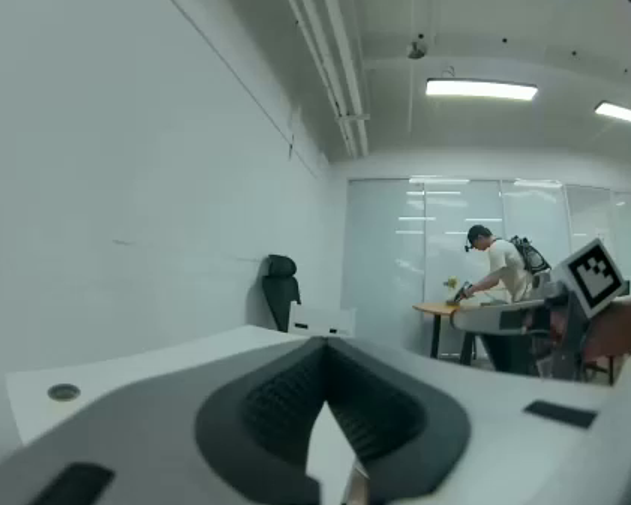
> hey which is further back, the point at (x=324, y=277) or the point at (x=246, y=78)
The point at (x=324, y=277), I'd say.
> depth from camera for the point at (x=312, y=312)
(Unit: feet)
Somewhere near 3.9 feet.
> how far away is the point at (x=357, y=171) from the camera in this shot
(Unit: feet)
Approximately 10.0 feet.
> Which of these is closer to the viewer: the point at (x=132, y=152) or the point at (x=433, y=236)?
The point at (x=132, y=152), it seems.
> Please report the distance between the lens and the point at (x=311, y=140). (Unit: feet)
It's roughly 7.8 feet from the lens.
